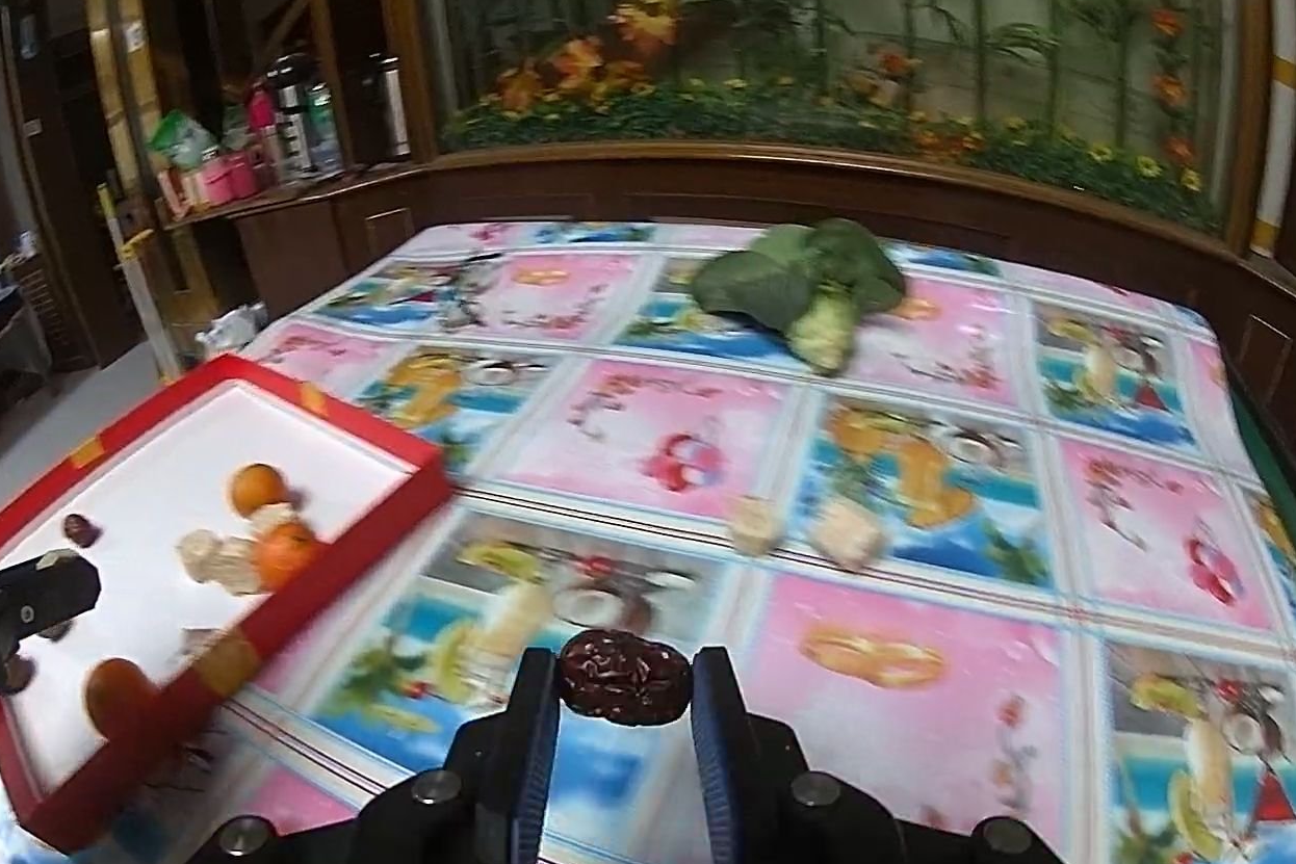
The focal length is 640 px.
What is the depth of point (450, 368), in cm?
40.4
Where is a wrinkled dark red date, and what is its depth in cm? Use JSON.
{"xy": [613, 674], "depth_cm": 11.8}
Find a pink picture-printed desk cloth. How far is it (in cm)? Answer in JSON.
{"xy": [1081, 636], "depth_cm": 20.2}
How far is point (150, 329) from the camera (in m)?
1.627
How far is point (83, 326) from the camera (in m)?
2.487
